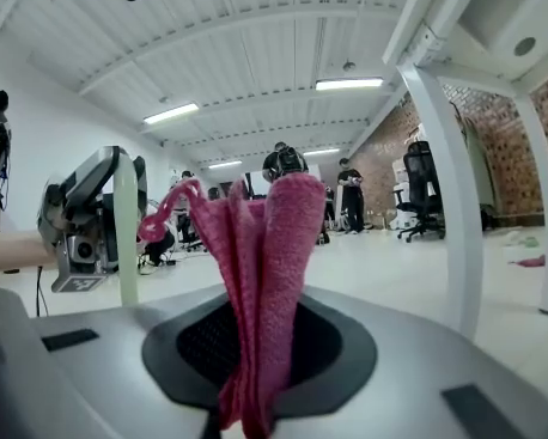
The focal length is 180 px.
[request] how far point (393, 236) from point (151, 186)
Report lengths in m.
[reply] 5.19
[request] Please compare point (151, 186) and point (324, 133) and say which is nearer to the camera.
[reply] point (151, 186)
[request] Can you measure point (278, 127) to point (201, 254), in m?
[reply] 3.69
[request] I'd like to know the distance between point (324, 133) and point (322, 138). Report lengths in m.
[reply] 0.32
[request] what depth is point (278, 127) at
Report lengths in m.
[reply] 4.43
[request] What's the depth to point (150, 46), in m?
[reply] 1.44
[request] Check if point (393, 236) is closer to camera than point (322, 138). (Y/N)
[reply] Y.
